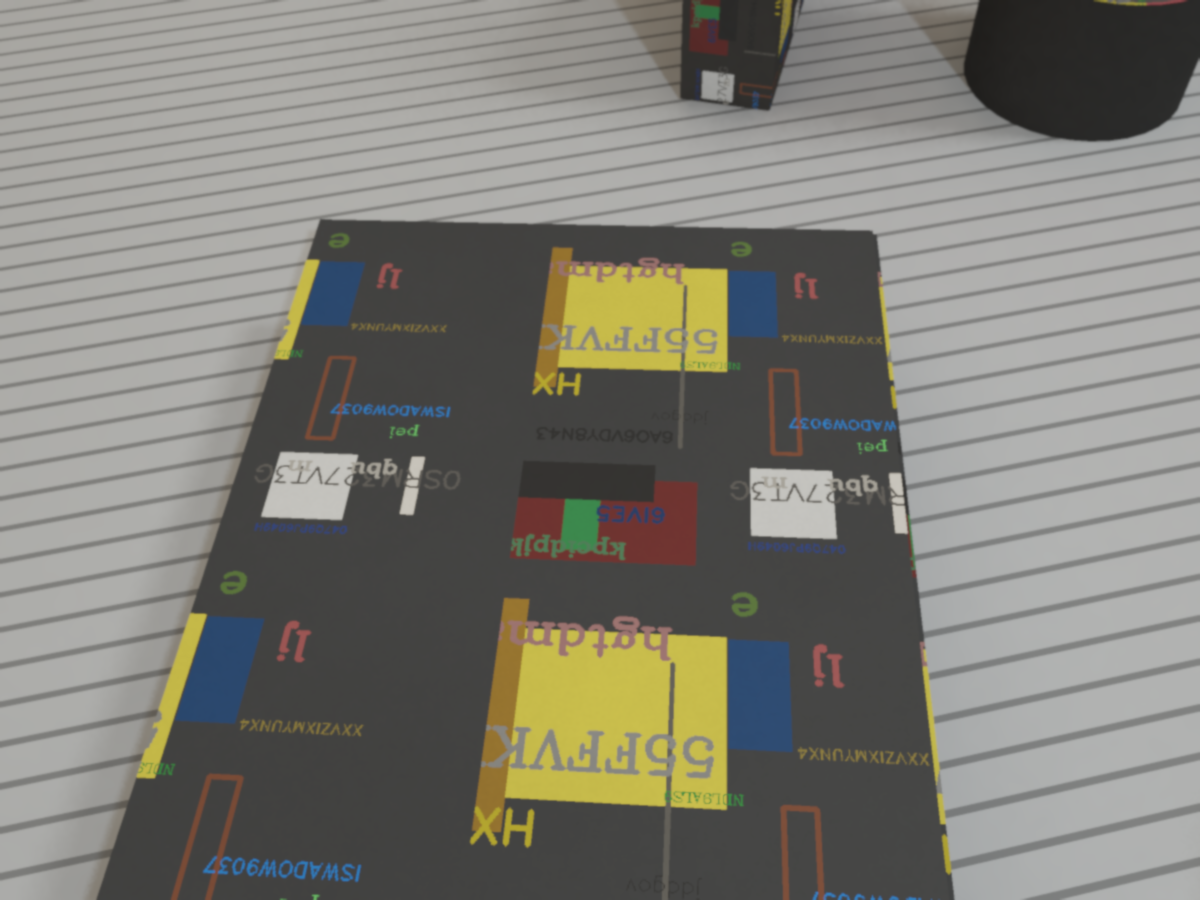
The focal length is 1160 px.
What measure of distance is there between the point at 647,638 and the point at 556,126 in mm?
183

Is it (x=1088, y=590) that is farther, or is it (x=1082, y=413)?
(x=1082, y=413)

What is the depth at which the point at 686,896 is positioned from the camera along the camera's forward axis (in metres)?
0.162

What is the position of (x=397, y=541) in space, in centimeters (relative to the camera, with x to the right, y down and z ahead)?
(-3.5, 1.6, 20.1)

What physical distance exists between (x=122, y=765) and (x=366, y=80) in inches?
8.31

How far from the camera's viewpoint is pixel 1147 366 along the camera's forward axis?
0.856 ft

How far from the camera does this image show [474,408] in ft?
0.719

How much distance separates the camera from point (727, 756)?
0.175 m

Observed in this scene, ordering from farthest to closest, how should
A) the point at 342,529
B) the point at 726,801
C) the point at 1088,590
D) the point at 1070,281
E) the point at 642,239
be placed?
the point at 1070,281 → the point at 642,239 → the point at 1088,590 → the point at 342,529 → the point at 726,801

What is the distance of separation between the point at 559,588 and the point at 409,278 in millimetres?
83

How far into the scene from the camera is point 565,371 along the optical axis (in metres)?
0.224

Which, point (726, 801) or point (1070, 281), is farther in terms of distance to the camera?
point (1070, 281)

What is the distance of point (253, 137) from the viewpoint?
1.064 ft

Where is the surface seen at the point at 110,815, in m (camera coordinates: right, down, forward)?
(-0.086, 0.064, 0.204)

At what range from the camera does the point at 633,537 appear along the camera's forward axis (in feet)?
0.655

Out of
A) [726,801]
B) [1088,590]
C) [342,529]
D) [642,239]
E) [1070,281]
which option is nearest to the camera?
[726,801]

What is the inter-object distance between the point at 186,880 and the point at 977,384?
0.188 meters

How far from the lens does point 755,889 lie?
162 mm

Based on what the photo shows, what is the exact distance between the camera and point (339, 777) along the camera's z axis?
175mm

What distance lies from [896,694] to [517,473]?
0.076 meters

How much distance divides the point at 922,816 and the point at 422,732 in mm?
76

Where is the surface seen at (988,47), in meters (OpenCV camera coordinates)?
(0.105, -0.109, 0.313)

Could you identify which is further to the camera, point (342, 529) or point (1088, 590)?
point (1088, 590)
